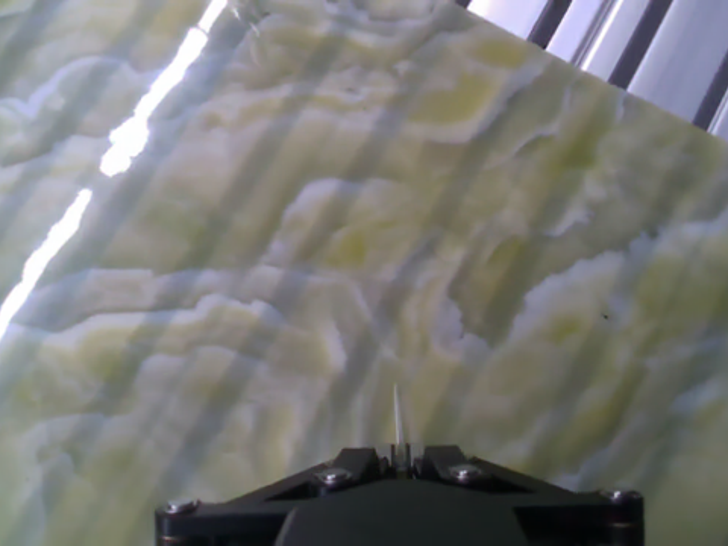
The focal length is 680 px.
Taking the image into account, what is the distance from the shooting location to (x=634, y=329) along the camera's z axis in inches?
10.57

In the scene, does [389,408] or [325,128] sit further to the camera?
[325,128]

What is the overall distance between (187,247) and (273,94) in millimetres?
76

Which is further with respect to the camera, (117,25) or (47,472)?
(117,25)

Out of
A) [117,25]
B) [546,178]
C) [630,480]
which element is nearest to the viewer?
[630,480]

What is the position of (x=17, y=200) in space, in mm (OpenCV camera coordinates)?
(-144, -30, 298)

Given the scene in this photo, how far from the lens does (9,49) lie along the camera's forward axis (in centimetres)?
31.2

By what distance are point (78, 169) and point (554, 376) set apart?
215 mm

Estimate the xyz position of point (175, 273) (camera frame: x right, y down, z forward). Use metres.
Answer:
(-0.077, 0.000, 0.287)

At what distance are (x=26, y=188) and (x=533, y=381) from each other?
8.82 inches

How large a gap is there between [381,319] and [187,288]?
0.08 meters

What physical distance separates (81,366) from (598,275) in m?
0.21

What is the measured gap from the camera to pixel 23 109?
0.31 metres

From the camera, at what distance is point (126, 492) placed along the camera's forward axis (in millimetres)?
271

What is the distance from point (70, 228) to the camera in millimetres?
294

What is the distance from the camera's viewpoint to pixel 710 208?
0.905 ft

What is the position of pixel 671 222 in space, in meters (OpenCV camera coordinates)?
(0.127, -0.021, 0.276)

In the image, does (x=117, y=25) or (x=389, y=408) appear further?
(x=117, y=25)

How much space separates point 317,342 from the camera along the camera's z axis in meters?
0.28

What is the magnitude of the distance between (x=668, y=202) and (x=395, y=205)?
0.11 meters

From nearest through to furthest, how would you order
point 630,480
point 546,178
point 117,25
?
1. point 630,480
2. point 546,178
3. point 117,25

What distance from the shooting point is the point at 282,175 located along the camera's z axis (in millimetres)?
292

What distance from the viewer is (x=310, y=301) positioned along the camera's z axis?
0.28m
